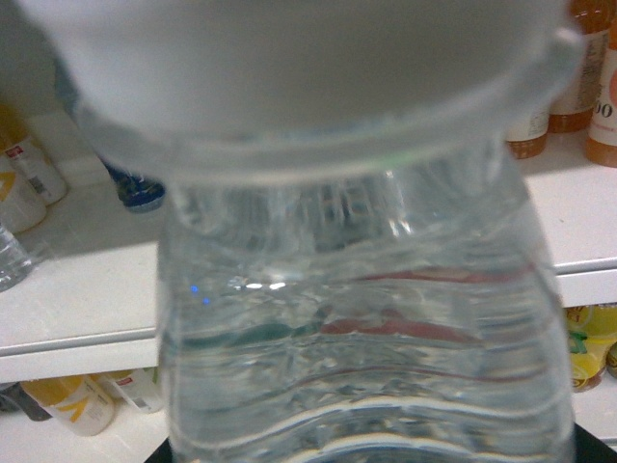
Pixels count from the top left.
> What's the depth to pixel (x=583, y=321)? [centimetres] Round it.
The depth is 42 cm.
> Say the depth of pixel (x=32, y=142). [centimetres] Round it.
Roughly 59 cm from the viewpoint.
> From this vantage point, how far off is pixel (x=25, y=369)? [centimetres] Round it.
Roughly 36 cm from the viewpoint.
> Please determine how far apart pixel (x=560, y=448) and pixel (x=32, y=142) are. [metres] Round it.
roughly 0.73 m
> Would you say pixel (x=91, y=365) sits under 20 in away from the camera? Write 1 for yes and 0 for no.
1
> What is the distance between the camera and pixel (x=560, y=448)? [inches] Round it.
I'd say 3 in.
